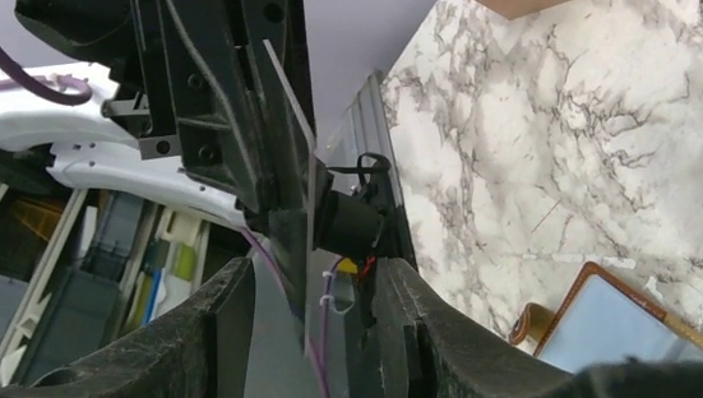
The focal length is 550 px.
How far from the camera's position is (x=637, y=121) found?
1.103 ft

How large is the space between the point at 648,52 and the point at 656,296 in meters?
0.157

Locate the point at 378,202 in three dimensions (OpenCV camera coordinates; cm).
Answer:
(2.9, 0.3, 60.4)

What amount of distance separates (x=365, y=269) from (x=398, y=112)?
0.665 ft

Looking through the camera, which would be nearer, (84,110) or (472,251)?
(84,110)

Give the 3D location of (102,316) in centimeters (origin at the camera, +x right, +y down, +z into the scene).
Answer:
(-96.3, 45.6, 211.4)

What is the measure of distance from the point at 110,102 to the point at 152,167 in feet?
0.533

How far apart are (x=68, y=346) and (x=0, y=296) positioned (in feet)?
1.272

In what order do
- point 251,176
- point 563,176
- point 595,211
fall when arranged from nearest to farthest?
point 251,176, point 595,211, point 563,176

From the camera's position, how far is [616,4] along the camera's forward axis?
387mm

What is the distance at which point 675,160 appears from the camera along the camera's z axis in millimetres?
303

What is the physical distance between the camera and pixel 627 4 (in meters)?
0.379

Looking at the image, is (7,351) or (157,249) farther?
(157,249)

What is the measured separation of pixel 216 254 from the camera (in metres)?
2.645

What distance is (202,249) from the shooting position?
2.622 m

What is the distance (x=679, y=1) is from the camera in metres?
0.338

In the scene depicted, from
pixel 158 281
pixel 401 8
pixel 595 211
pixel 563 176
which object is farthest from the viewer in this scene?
pixel 158 281

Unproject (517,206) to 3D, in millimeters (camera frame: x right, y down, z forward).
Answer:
(122, 5, 410)

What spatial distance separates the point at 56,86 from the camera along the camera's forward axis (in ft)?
1.292

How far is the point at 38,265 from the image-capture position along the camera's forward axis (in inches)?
88.48

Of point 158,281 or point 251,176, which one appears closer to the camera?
point 251,176

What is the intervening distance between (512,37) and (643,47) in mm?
158

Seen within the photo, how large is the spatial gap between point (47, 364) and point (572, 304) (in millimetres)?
2033
